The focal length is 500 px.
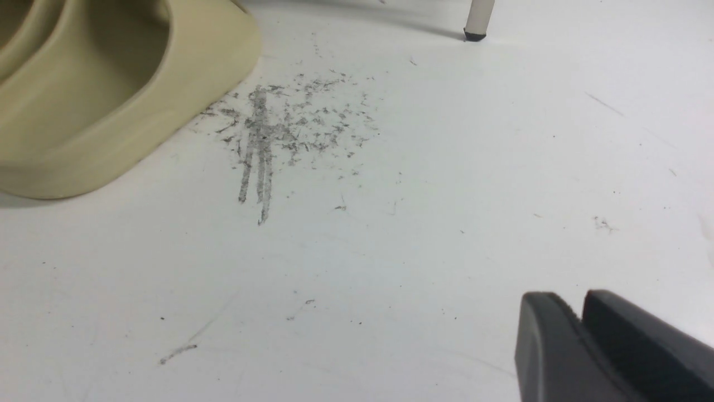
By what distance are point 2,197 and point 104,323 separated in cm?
11.5

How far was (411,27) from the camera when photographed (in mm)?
495

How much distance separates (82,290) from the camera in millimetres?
248

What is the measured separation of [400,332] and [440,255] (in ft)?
0.188

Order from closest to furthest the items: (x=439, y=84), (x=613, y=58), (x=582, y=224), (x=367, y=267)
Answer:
(x=367, y=267) → (x=582, y=224) → (x=439, y=84) → (x=613, y=58)

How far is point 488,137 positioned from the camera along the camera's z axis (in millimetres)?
372

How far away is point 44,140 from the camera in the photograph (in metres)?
0.297

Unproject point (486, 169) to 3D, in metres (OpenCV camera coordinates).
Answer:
(0.081, -0.028, 0.345)

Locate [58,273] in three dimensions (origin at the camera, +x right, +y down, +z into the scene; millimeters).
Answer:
(-154, 31, 254)

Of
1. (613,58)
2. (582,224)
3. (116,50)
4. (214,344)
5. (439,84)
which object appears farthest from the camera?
(613,58)

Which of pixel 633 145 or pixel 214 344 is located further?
pixel 633 145

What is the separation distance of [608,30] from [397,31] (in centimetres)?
22.5

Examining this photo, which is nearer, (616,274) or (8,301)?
(8,301)

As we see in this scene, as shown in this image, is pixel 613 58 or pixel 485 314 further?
pixel 613 58

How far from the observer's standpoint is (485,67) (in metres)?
0.448

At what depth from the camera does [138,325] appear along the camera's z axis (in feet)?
0.776

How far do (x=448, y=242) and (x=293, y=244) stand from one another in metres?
0.089

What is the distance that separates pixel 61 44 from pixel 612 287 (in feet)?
1.223

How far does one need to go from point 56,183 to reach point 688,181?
401 millimetres

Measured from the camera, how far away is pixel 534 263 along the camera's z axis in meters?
0.286

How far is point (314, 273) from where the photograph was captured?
267mm

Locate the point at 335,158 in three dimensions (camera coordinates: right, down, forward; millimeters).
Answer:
(-22, -35, 339)

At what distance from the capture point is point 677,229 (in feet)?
1.041
